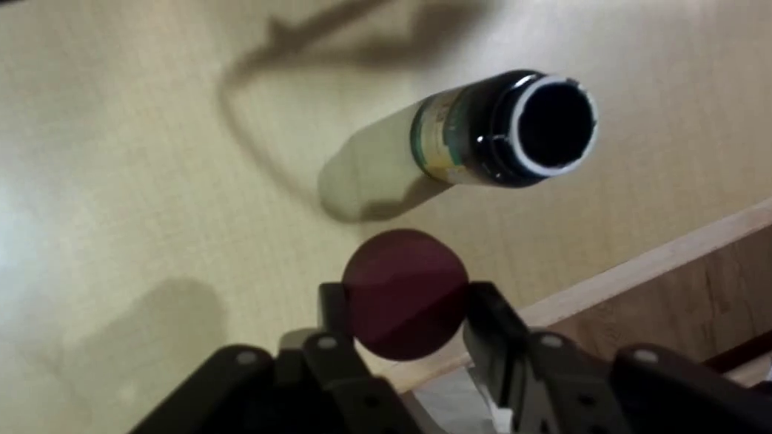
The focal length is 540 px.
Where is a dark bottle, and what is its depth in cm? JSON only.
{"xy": [507, 126], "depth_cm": 19.8}
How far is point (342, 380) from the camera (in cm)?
10.5
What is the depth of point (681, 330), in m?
1.345
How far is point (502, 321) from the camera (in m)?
0.142
